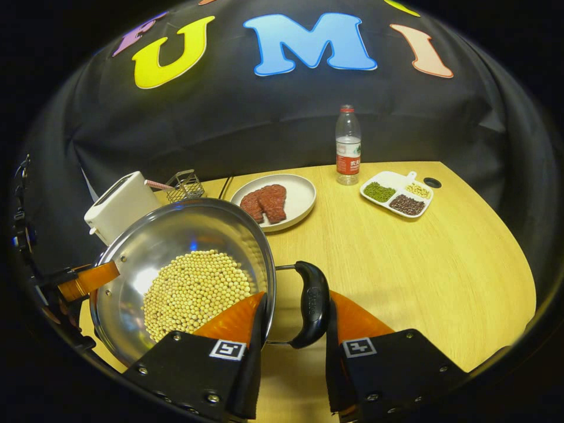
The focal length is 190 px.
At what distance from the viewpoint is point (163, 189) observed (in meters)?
0.44

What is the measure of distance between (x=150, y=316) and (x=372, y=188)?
0.52m

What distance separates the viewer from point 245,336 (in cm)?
7.6

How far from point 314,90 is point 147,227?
52.5cm

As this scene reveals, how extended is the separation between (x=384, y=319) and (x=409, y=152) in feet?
1.84

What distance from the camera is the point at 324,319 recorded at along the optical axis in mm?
96

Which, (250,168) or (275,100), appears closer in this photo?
(275,100)

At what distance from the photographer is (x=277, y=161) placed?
1.890 ft

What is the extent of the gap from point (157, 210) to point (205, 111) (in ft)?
1.31

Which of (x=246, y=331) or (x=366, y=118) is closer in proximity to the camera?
(x=246, y=331)

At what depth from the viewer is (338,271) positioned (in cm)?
27.6

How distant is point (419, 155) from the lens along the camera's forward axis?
483mm

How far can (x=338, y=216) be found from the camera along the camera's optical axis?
38.0cm

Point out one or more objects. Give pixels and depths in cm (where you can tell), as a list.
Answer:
- water bottle (347,147)
- pot (188,235): 24.5 cm
- wooden table (429,276): 21.5 cm

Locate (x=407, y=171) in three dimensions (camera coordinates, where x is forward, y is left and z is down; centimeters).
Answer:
(46.2, -37.2, -13.8)

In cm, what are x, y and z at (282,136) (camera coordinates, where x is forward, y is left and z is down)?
(51.7, 0.1, -25.0)

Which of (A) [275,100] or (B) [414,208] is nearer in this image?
(B) [414,208]

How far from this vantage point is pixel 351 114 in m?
0.35
